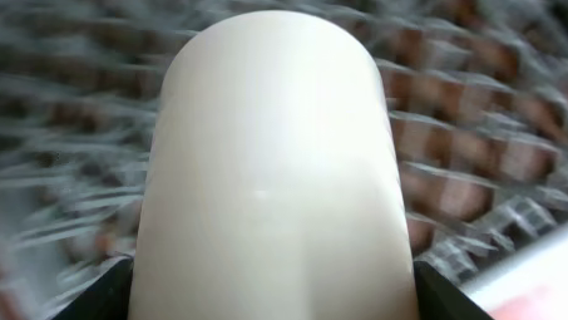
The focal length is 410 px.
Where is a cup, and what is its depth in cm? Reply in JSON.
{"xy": [275, 161], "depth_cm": 8.5}
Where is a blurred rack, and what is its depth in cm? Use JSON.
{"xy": [13, 98], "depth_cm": 39.3}
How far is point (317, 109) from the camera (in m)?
0.093
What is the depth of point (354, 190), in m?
0.087
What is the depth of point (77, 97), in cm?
38.1
